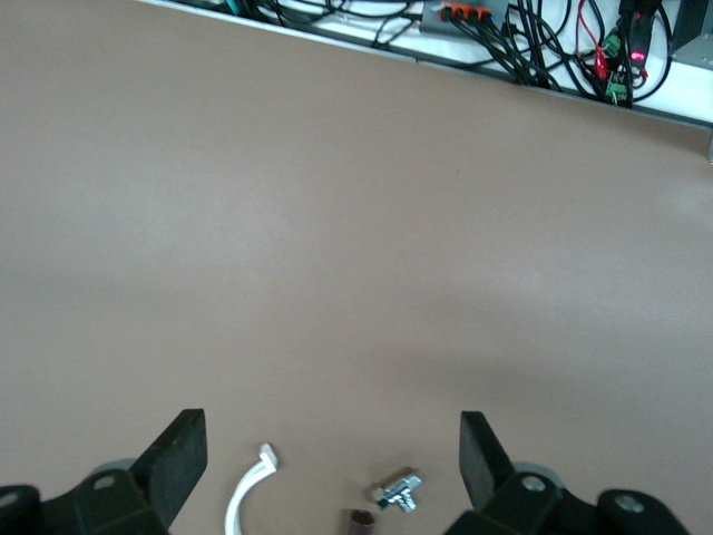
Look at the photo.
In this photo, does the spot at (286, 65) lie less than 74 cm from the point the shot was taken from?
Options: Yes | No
Yes

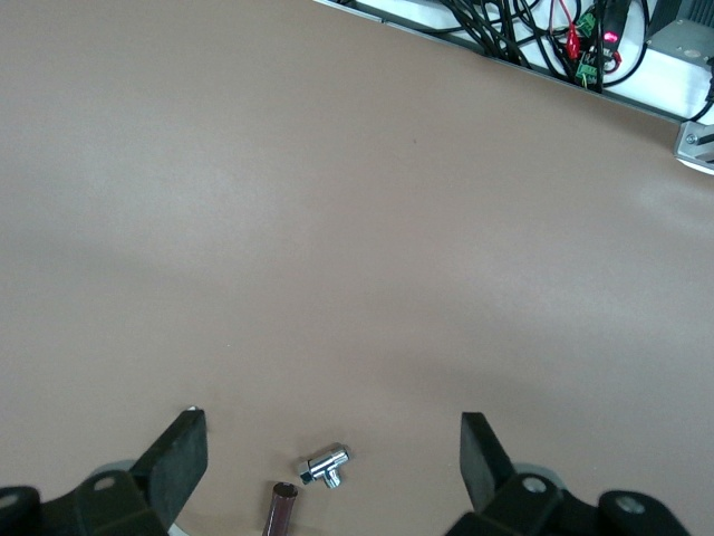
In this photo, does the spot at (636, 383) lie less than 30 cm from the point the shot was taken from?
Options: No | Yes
No

